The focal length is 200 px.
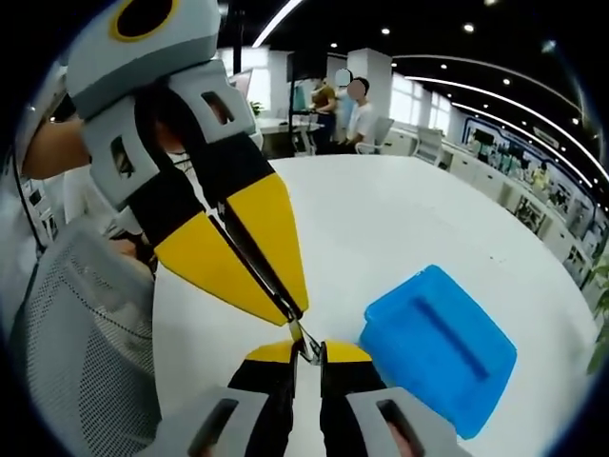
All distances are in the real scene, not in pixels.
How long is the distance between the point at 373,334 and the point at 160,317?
24.8 centimetres

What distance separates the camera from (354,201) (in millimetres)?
444

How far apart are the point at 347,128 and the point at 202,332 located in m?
2.21

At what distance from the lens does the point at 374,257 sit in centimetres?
29.9

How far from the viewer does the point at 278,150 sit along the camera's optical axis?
7.071ft

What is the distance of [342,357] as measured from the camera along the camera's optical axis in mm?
81

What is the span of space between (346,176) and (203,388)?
23.51 inches

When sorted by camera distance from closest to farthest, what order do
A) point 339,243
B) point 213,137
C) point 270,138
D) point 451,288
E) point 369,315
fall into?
point 213,137 < point 369,315 < point 451,288 < point 339,243 < point 270,138

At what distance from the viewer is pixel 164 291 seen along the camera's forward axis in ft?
0.73

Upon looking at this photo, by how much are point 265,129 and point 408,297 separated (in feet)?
6.73

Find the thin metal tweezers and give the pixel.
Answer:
(297, 329)

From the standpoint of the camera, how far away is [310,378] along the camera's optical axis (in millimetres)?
160

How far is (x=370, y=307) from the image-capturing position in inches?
6.47

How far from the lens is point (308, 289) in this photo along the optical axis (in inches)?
9.76

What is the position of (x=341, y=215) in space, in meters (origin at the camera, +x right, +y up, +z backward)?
(0.067, 0.051, -0.391)

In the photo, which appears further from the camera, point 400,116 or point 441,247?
point 400,116

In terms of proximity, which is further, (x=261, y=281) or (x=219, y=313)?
(x=219, y=313)

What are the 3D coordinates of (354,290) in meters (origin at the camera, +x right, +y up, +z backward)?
(0.061, -0.063, -0.249)
